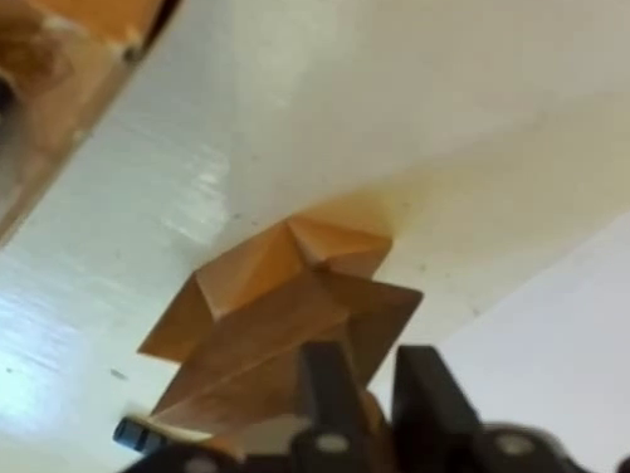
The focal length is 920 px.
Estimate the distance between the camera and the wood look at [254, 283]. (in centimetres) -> 21.0
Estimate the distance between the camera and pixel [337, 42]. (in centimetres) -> 18.3
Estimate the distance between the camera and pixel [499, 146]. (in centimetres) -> 19.7
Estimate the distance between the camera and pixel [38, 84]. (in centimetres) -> 13.0
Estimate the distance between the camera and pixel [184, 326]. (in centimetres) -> 22.1
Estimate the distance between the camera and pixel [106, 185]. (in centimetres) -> 21.6
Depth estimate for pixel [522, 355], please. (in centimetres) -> 24.2
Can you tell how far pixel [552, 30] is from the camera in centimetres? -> 17.7
